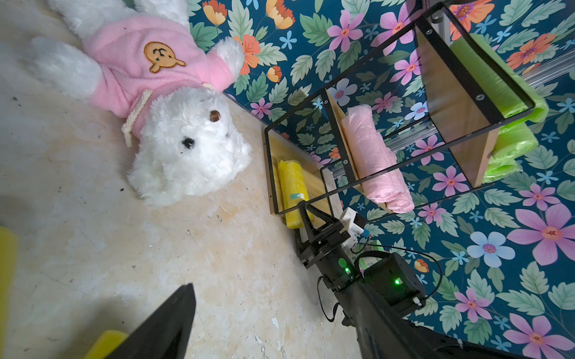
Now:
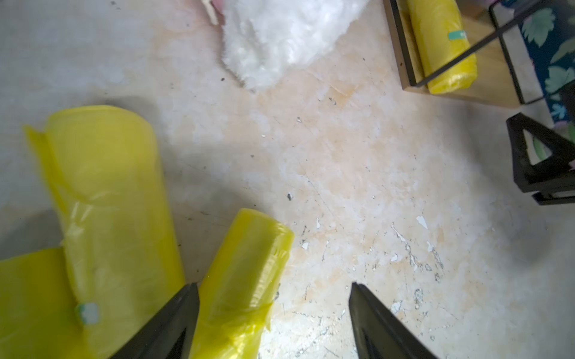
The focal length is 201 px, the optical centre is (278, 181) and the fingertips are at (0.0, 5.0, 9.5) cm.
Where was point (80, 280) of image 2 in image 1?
out of view
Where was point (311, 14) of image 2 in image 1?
[209, 173]
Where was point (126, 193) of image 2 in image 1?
out of view
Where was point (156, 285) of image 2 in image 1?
out of view
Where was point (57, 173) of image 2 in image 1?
out of view
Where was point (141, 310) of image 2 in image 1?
out of view
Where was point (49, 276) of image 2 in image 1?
out of view
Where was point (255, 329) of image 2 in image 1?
out of view
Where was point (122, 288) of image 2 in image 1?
out of view
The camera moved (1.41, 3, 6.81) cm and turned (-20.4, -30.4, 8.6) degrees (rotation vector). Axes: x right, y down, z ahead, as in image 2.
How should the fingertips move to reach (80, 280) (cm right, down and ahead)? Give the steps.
Match in image 1: out of view, so can't triangulate
Estimated depth: about 10.0 cm
Right of the camera: about -9.8 cm
Down from the camera: about 4.6 cm
Offset = (right, down, depth) - fingertips = (-9.8, 4.6, 10.0) - (0.0, 5.0, 9.5) = (-9.8, -0.4, 0.5) cm
Between the fingers? no
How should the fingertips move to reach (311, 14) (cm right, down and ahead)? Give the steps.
Match in image 1: (209, 173)
Lens distortion: small, but non-square pixels can throw off triangulation
Estimated depth: about 15.3 cm
Right of the camera: about 2.5 cm
Down from the camera: about -11.9 cm
Offset = (right, down, depth) - fingertips = (2.5, -11.9, 15.3) - (0.0, 5.0, 9.5) = (2.5, -16.9, 5.8) cm
Between the fingers? no
